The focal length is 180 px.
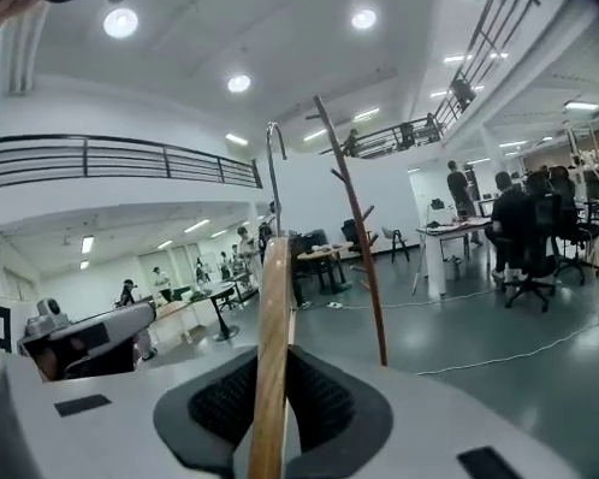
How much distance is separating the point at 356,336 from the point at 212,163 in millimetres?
4708

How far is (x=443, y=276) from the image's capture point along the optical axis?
210.5cm

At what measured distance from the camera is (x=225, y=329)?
2.480m

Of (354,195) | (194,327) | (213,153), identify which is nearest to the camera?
(354,195)

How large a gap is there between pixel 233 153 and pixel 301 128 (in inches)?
115.49

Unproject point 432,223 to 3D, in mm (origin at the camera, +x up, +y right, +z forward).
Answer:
(259, 1924, 2386)

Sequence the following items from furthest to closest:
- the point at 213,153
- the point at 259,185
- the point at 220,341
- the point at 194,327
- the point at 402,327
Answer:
the point at 259,185, the point at 213,153, the point at 194,327, the point at 220,341, the point at 402,327

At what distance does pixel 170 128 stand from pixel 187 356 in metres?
4.857

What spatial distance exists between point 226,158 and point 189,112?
1687 millimetres

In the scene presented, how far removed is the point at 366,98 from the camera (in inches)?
223.11

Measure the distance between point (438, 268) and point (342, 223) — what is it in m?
3.147

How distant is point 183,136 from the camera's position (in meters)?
3.683

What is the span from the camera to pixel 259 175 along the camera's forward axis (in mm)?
5933

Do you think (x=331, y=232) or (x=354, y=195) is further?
(x=331, y=232)

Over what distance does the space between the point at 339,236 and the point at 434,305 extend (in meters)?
3.446

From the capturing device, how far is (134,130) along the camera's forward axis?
8.217 ft

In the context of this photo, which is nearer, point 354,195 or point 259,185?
point 354,195

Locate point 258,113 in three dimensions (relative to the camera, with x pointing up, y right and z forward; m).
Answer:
(4.219, -1.272, 5.369)

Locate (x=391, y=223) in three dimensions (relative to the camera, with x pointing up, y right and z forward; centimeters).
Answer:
(45.6, 247.6, 472.7)

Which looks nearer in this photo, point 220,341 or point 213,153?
point 220,341

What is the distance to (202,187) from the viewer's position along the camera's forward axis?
12.148 feet

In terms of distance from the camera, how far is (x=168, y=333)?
2.978m

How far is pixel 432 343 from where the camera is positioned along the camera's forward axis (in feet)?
4.313
